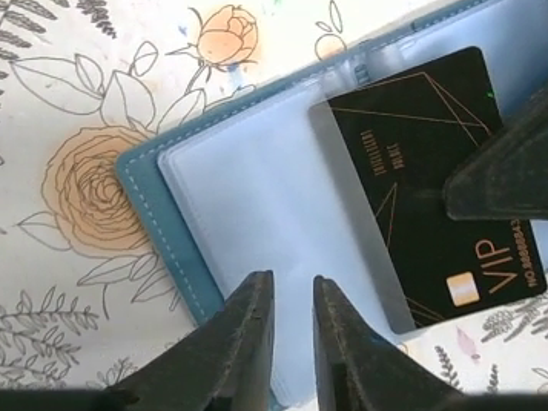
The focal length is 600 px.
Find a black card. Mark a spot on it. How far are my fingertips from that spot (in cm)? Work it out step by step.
Where the fingertips would meet: pixel (291, 291), depth ~ 14.9 cm
Black card: pixel (418, 121), depth ~ 18.3 cm
Forward = object depth - fingertip depth = 18.3 - 14.9 = 3.4 cm
Right of the fingertips ~ 3.8 cm
Down from the fingertips ~ -4.7 cm
Total distance = sqrt(forward**2 + right**2 + down**2) = sqrt(3.4**2 + 3.8**2 + (-4.7)**2) = 6.9 cm
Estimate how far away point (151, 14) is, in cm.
17.1
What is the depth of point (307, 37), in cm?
18.4
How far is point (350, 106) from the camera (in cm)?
18.3
